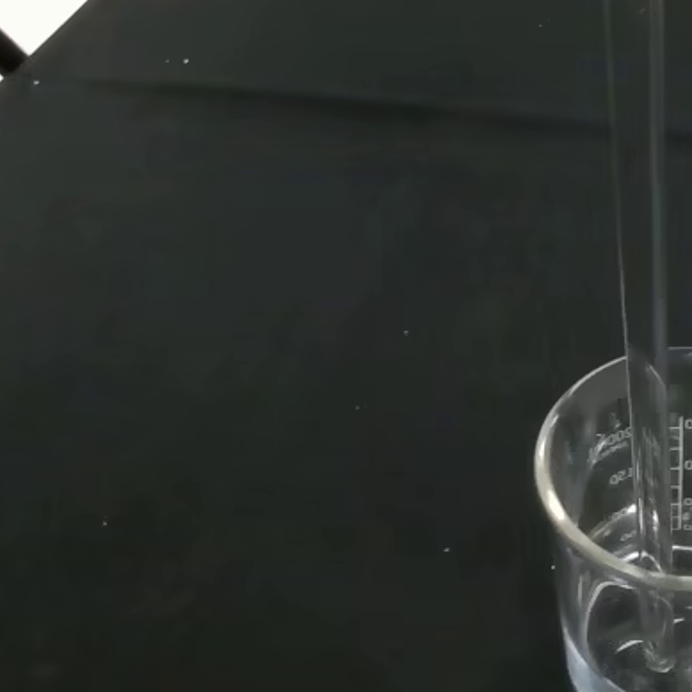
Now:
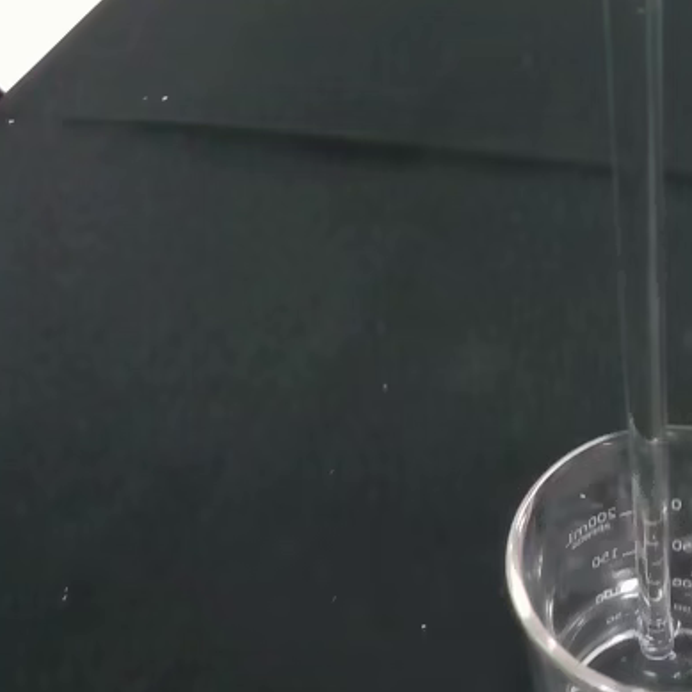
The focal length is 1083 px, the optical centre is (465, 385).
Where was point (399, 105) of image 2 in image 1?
[413, 69]
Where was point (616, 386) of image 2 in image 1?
[626, 333]
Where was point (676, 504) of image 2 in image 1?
[690, 423]
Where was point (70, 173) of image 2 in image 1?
[94, 134]
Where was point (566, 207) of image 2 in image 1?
[577, 165]
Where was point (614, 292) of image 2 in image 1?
[624, 245]
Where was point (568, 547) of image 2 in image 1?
[589, 461]
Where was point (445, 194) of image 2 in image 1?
[460, 154]
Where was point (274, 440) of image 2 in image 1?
[301, 383]
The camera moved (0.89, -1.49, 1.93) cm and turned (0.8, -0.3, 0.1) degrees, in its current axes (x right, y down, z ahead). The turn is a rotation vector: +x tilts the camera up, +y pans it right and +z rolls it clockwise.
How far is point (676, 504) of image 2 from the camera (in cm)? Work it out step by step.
In image 1: (690, 423)
Lens distortion: small
With the camera's turn undone = (690, 423) rotated by (-0.8, 0.3, -0.1) degrees = (696, 438)
Parallax in y = 438 - 504 = -66 px
Pixels from centre = 438 - 385 = 53 px
Depth = (focal length * move down - pixels from centre * move ahead) / parallax = (1083 * (-1.49) - 53 * 1.93) / (-66) = (-1613.67 - 102.29) / (-66) = -1715.96 / (-66) = 26.0 cm
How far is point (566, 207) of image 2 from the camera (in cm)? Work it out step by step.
In image 1: (577, 165)
Lens distortion: small
With the camera's turn undone = (577, 165) rotated by (-0.8, 0.3, -0.1) degrees = (582, 180)
Parallax in y = 180 - 207 = -27 px
Pixels from centre = 180 - 385 = -205 px
Depth = (focal length * move down - pixels from centre * move ahead) / parallax = (1083 * (-1.49) - (-205) * 1.93) / (-27) = (-1613.67 - (-395.65)) / (-27) = -1218.02 / (-27) = 45.1 cm
